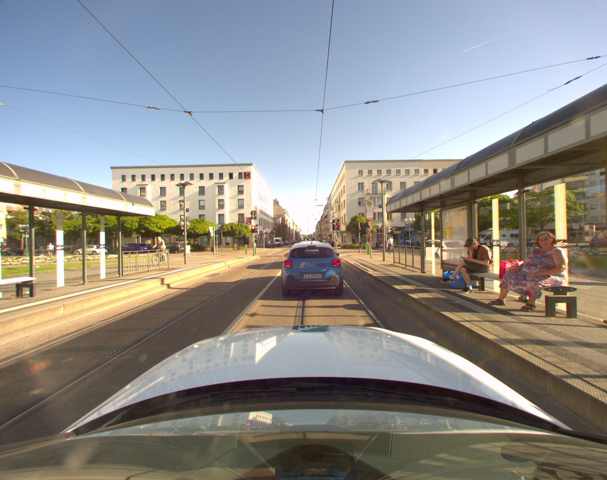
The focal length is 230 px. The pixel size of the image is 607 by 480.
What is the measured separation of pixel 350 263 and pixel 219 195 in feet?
143

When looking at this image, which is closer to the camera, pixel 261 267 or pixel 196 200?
pixel 261 267

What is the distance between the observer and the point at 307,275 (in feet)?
19.4

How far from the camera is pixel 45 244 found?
6297cm

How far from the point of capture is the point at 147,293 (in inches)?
260

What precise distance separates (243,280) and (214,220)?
43441 mm

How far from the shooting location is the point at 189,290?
732 cm

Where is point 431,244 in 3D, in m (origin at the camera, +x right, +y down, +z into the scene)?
(4.26, 0.19, 7.78)

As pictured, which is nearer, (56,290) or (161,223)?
(56,290)

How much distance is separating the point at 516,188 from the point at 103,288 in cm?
1014

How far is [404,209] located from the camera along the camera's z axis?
8.40 metres

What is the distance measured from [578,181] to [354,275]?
268ft

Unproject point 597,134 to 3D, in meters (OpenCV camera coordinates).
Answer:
(2.83, -1.00, 2.22)

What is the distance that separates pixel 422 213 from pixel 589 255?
13.7 metres

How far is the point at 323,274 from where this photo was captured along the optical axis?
593 cm

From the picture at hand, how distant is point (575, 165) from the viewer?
3.59m

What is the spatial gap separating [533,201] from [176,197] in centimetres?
8485

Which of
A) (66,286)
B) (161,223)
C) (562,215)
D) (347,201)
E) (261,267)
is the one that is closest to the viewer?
(562,215)

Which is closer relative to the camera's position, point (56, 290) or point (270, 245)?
point (56, 290)

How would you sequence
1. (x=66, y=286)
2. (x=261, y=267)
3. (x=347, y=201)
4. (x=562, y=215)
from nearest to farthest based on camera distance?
(x=562, y=215), (x=66, y=286), (x=261, y=267), (x=347, y=201)

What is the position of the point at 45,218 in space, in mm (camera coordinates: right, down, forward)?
(-64028, -4830, 55387)

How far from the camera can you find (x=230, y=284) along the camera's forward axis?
807 cm

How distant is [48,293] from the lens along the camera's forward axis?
591cm
